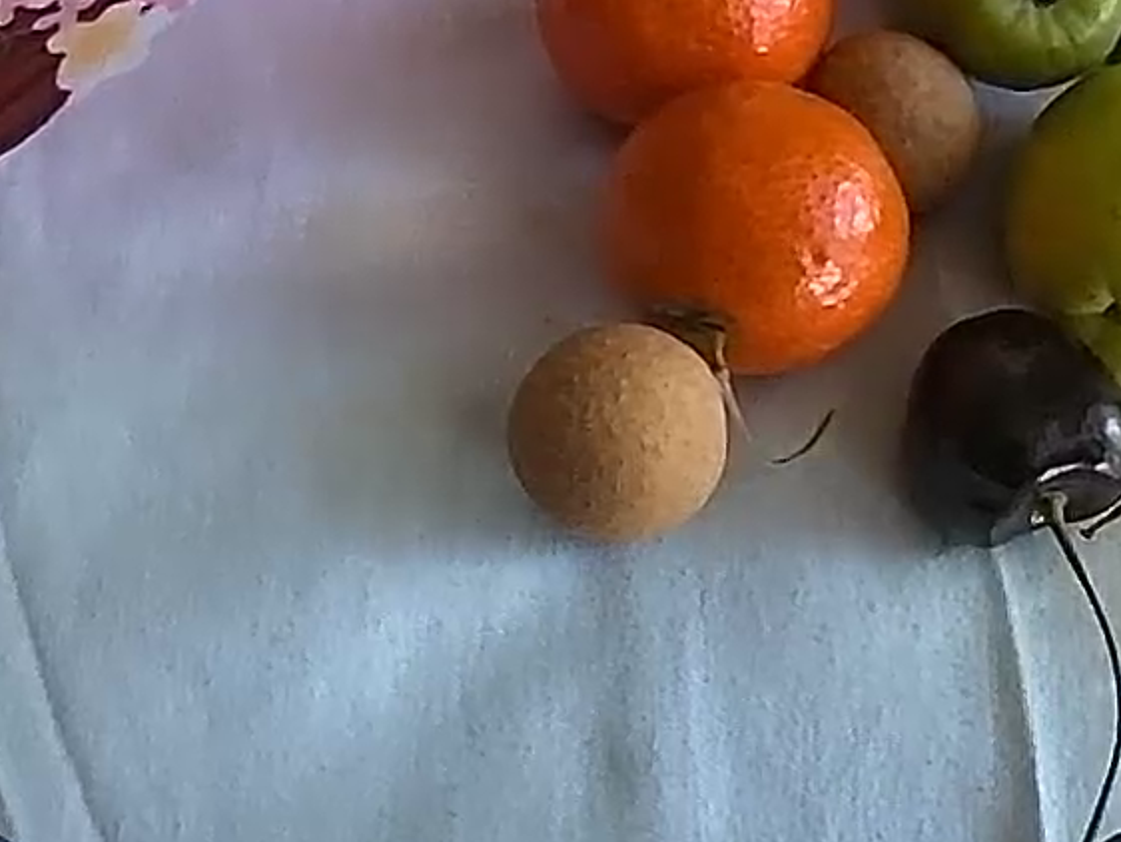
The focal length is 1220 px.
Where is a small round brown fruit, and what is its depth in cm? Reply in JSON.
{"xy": [623, 410], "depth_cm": 13.4}
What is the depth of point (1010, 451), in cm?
13.8
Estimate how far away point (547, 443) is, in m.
0.136
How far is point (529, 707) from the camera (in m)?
0.143
